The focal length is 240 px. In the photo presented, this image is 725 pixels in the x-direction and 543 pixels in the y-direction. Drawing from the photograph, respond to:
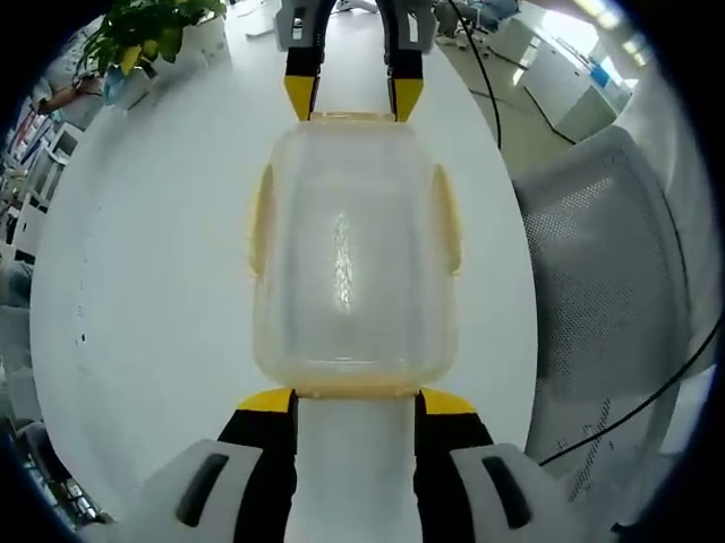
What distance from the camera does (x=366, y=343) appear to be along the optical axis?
0.182 meters

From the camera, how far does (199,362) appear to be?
0.174m

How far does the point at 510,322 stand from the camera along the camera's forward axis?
19.4cm

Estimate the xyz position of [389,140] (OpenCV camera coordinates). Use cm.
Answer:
(3.3, -15.0, 22.7)

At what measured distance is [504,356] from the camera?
0.188 m

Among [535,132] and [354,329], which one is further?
[535,132]

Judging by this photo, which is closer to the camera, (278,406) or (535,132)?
(278,406)

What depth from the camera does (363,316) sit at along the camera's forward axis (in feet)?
0.611

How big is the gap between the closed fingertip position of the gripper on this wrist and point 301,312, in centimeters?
7.7

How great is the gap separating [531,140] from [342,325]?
2.051m

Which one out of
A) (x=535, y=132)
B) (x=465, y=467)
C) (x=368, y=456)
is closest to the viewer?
(x=465, y=467)

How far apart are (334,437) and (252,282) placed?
0.149 metres

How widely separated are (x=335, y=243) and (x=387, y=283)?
54 millimetres

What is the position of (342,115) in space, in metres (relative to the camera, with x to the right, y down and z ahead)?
(-0.019, -0.191, 0.232)

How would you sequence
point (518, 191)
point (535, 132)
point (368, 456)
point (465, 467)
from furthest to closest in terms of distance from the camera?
point (535, 132)
point (518, 191)
point (368, 456)
point (465, 467)

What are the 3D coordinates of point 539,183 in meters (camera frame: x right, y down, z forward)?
(0.206, -0.109, 0.198)

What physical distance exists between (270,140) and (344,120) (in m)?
0.088

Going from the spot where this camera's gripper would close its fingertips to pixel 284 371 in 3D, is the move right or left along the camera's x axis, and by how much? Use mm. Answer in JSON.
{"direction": "left", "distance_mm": 56}

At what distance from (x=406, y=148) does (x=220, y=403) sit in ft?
1.023

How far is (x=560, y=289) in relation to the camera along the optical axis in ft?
0.644

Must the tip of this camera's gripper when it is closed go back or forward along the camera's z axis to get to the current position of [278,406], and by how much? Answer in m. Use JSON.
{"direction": "back", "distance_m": 0.039}

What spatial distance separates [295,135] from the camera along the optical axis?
224 millimetres

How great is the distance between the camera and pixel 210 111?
237 mm

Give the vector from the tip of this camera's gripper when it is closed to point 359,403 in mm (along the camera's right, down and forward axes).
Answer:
(3, 49, 51)

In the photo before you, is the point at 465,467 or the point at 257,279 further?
the point at 257,279

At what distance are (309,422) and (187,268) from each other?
0.182 meters

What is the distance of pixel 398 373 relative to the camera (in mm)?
177
